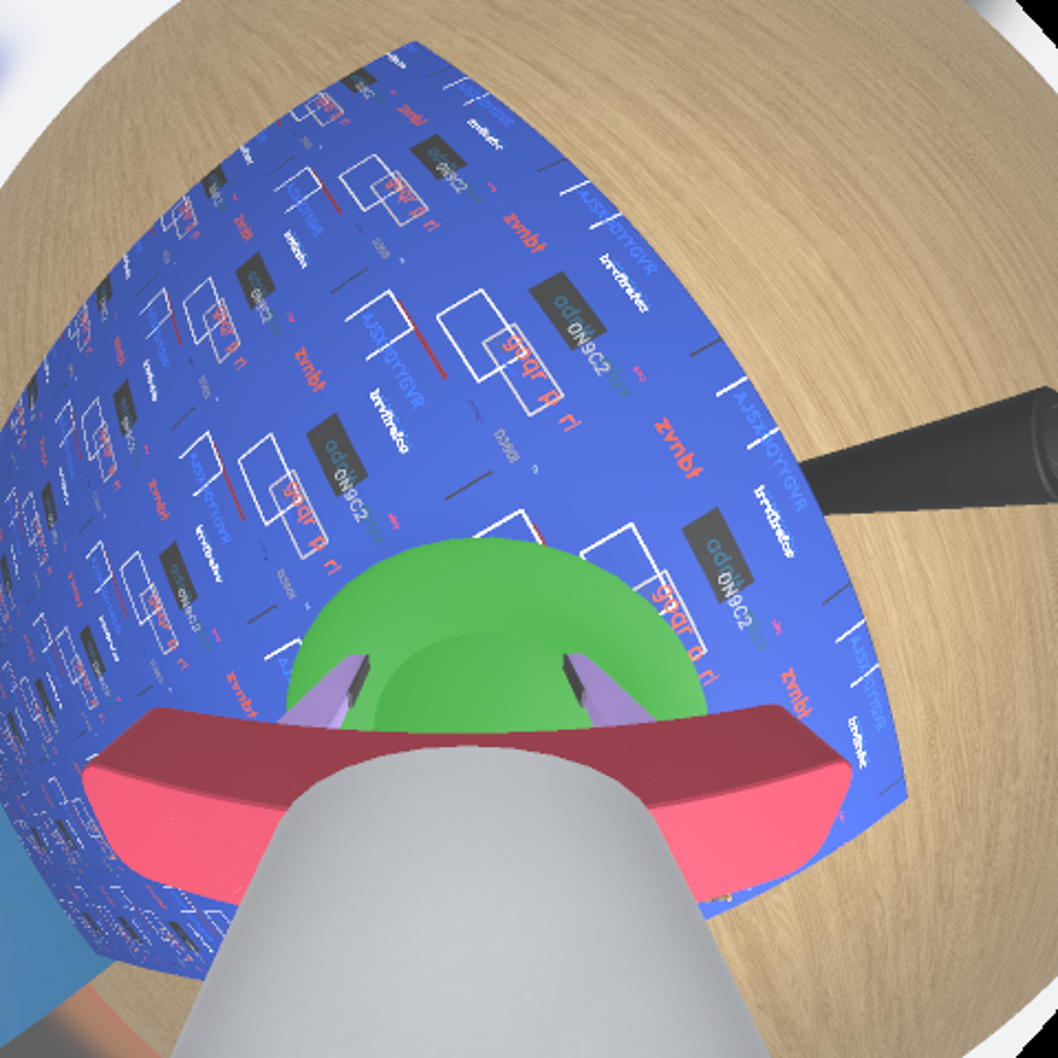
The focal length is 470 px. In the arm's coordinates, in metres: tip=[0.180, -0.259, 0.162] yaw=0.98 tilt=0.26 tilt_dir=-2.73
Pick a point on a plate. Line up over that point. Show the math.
Plate: at (492, 640)
Where the gripper would land: (501, 618)
Error right in the image: about -0.006 m
Error up in the image: about -0.013 m
Image right, in the arm's axes = (cos(yaw), sin(yaw)) = (cos(0.98), sin(0.98)) = (0.557, 0.830)
Image up, in the arm's axes = (-sin(yaw), cos(yaw)) = (-0.830, 0.557)
Move = error right * image right + error up * image up = -0.006 * (0.557, 0.830) + (-0.013) * (-0.830, 0.557) = (0.007, -0.012) m
Target = tip + move = (0.180, -0.259) + (0.007, -0.012) = (0.187, -0.271) m
Distance to move = sqrt(0.007^2 + (-0.012)^2) = 0.014 m
Lined up before moving (within 0.02 m)? 0.014 < 0.02, so yes
